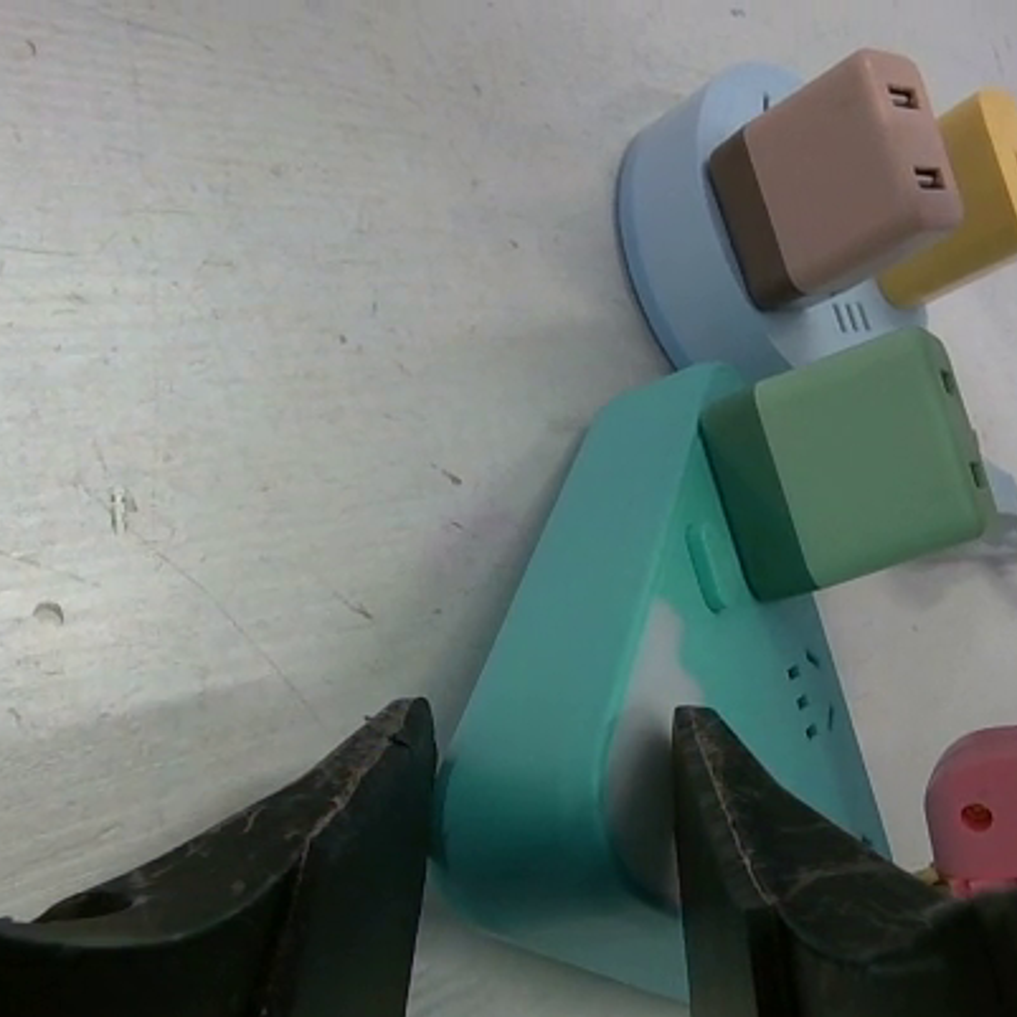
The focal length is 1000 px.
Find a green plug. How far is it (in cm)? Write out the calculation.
Position in the image: (850, 470)
Opposite edges: (723, 505), (971, 423)
Span in pixels = √((971 − 723)² + (505 − 423)²) = 261 px
Physical span ≈ 4.8 cm
Depth = focal length × physical span / span in pixels = 1000 × 4.8 / 261 = 18.4 cm
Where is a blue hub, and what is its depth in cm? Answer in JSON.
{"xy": [673, 216], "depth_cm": 23.9}
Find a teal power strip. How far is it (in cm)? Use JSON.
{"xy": [571, 673], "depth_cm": 15.2}
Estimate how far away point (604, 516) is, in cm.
18.2
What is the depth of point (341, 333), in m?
0.19
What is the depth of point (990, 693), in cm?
33.3
